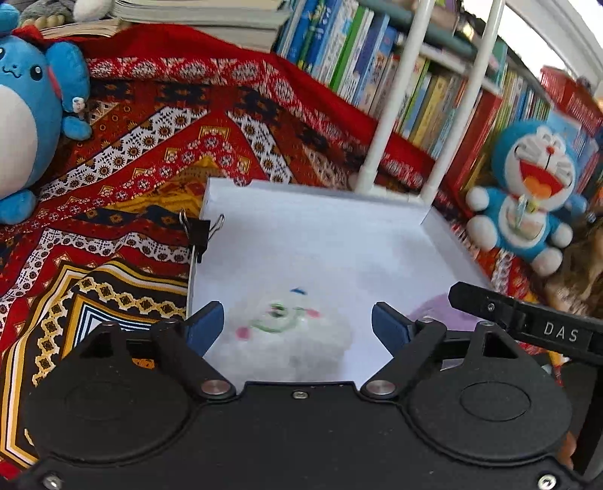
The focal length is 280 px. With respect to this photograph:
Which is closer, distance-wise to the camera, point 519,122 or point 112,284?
point 112,284

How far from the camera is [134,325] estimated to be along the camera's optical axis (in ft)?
0.561

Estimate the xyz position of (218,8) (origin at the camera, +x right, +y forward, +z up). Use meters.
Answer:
(-0.081, 0.203, 0.229)

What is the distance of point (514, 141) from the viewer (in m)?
0.322

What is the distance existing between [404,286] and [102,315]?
0.272m

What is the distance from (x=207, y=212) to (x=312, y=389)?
0.223 m

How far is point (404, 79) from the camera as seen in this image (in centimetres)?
29.9

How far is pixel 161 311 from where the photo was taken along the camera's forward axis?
0.186m

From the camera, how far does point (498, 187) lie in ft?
1.256

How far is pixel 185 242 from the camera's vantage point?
246 mm

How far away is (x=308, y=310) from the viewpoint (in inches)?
7.05

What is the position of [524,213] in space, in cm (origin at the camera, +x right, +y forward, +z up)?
(35.7, 34.1, 3.8)

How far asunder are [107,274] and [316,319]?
0.160m

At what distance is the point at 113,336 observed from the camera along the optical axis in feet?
0.253

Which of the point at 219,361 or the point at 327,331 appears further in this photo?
the point at 327,331

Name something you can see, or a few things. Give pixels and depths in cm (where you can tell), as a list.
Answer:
- red patterned cloth (150, 150): 28.4 cm
- round blue plush (29, 117)
- blue cat plush (528, 188): 32.6 cm
- purple plush (437, 310)
- white fluffy plush (292, 335): 16.2 cm
- white tray (312, 210): 31.2 cm

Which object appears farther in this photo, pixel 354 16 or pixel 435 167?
pixel 435 167

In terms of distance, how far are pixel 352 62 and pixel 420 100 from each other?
13.0 cm
